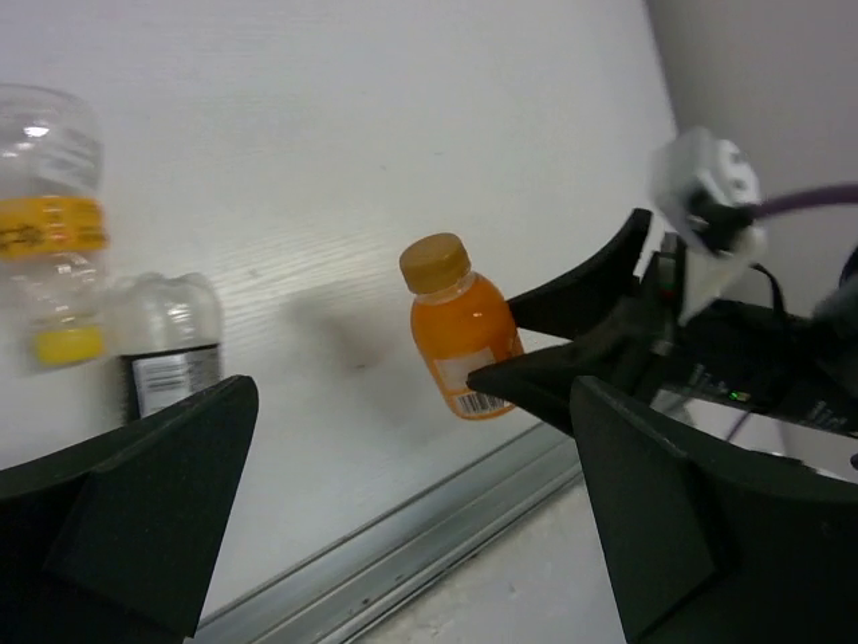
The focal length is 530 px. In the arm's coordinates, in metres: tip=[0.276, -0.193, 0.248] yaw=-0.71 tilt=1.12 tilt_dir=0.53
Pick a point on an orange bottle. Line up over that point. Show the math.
Orange bottle: at (463, 325)
Where the gripper would land: (223, 396)
Error right in the picture ≈ 0.102 m
Error up in the picture ≈ 0.039 m
Picture right, in the arm's axes = (cos(yaw), sin(yaw)) = (cos(-0.71), sin(-0.71)) = (0.758, -0.652)
Picture up, in the arm's axes = (-sin(yaw), cos(yaw)) = (0.652, 0.758)
Move = error right × picture right + error up × picture up = 0.102 × (0.758, -0.652) + 0.039 × (0.652, 0.758) = (0.103, -0.037) m
New position = tip + move = (0.276, -0.193) + (0.103, -0.037) = (0.379, -0.230) m
Length of the move = √(0.103² + (-0.037)²) = 0.109 m
Already lined up (within 0.02 m)? 0.109 ≥ 0.02, so no
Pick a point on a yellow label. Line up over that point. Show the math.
Yellow label: at (36, 224)
Where the gripper would land: (223, 396)
Error right in the picture ≈ -0.106 m
Error up in the picture ≈ 0.087 m
Picture right, in the arm's axes = (cos(yaw), sin(yaw)) = (cos(-0.71), sin(-0.71)) = (0.758, -0.652)
Picture up, in the arm's axes = (-sin(yaw), cos(yaw)) = (0.652, 0.758)
Move = error right × picture right + error up × picture up = -0.106 × (0.758, -0.652) + 0.087 × (0.652, 0.758) = (-0.024, 0.135) m
New position = tip + move = (0.276, -0.193) + (-0.024, 0.135) = (0.252, -0.058) m
Length of the move = √((-0.024)² + 0.135²) = 0.137 m
Already lined up (within 0.02 m)? 0.137 ≥ 0.02, so no
